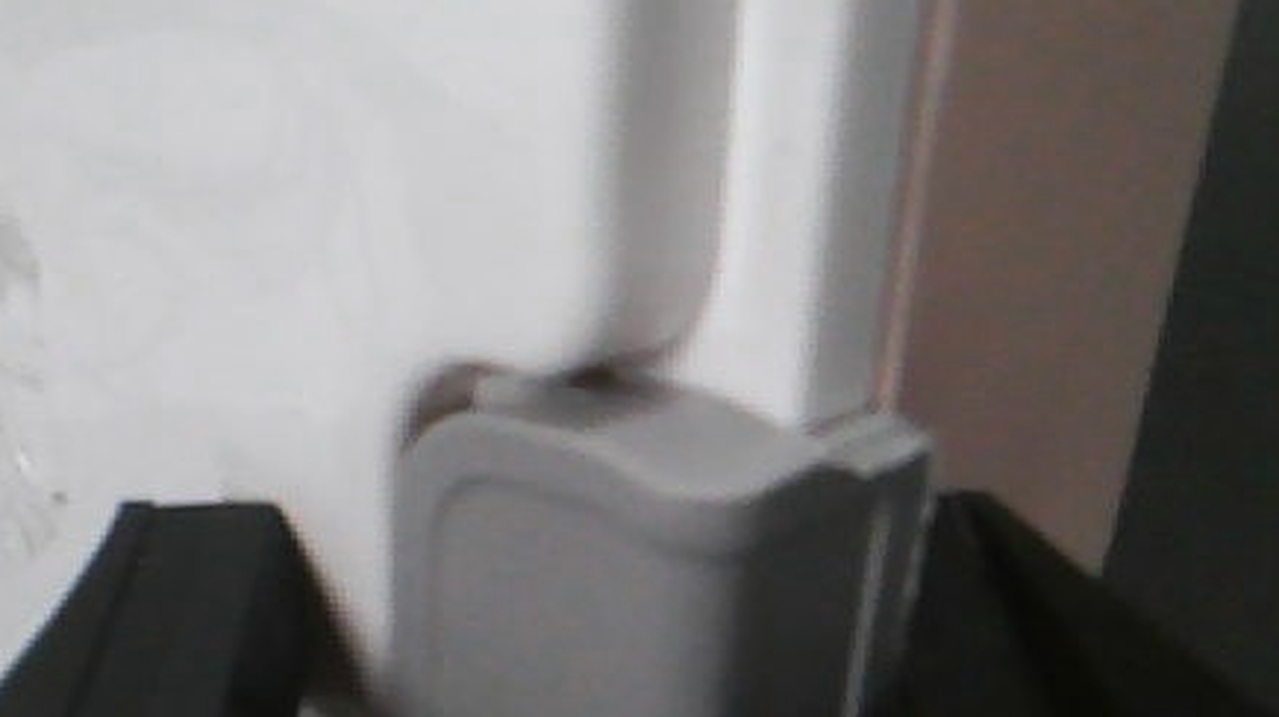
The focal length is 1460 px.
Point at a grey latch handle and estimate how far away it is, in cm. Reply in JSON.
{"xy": [627, 636], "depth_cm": 8.2}
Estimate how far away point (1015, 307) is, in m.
0.093
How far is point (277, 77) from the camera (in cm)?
9.9
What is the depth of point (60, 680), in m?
0.085
